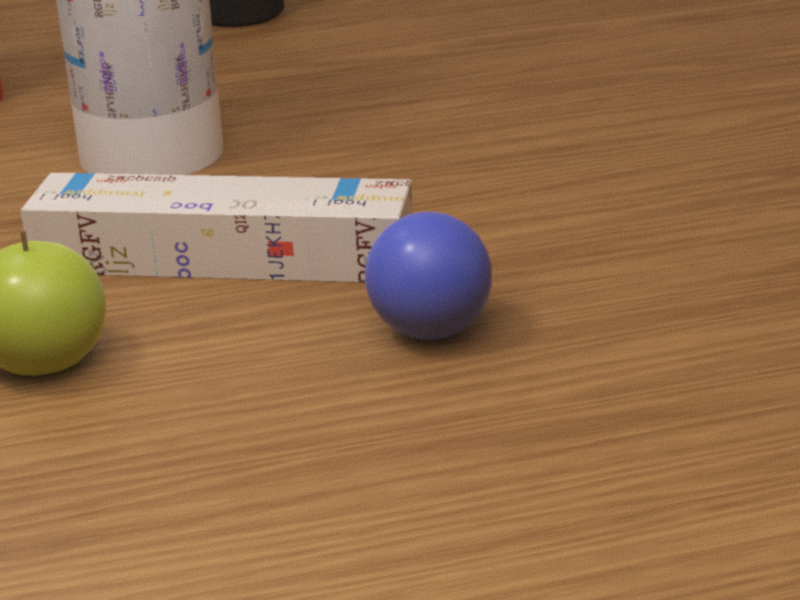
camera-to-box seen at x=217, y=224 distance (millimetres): 822
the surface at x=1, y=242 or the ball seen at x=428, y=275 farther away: surface at x=1, y=242
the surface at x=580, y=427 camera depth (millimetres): 699
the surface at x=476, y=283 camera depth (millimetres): 744
